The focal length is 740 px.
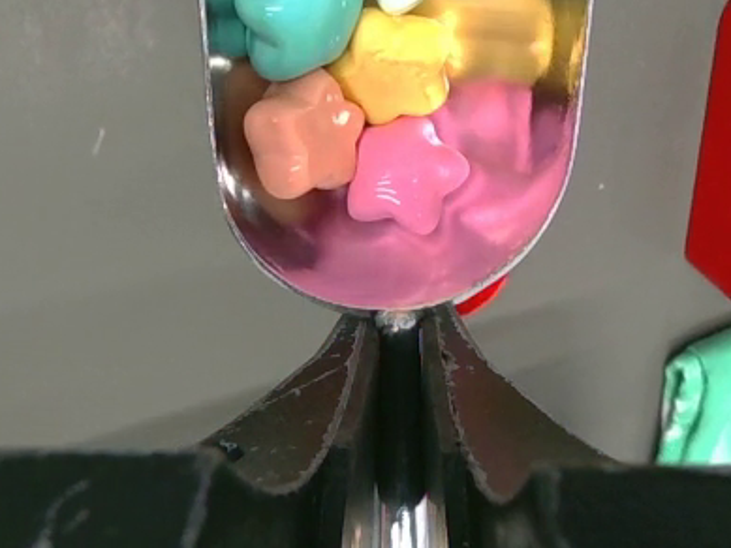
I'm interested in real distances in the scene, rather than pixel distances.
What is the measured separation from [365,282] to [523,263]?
28.1 cm

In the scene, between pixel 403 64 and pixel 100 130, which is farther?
pixel 100 130

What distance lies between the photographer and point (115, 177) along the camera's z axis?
0.291m

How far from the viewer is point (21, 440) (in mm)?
353

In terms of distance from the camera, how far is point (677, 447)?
523 millimetres

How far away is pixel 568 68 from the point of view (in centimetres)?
11.7

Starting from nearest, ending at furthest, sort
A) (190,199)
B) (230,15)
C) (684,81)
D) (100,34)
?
(230,15) < (100,34) < (190,199) < (684,81)

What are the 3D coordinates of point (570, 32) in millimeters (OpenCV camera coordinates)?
(33, -39, 115)

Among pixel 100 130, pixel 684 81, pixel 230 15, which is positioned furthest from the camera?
pixel 684 81

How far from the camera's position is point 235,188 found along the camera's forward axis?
0.411 feet

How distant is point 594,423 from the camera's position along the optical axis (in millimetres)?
511

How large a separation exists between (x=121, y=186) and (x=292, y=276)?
0.191 metres

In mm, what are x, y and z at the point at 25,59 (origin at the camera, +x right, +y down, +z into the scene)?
(-116, -74, 255)

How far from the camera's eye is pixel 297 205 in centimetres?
12.7

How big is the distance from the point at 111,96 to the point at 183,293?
97 millimetres

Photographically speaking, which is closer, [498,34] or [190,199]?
[498,34]

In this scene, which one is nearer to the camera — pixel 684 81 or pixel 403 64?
pixel 403 64

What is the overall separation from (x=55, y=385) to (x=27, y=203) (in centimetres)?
9.4

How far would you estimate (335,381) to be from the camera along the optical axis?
0.329 feet

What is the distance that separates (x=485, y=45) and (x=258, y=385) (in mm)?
289

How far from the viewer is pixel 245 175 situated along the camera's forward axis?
12.5 cm

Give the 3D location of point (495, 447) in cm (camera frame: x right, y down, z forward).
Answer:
(1.4, 1.8, 7.8)

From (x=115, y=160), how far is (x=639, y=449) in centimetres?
44.1
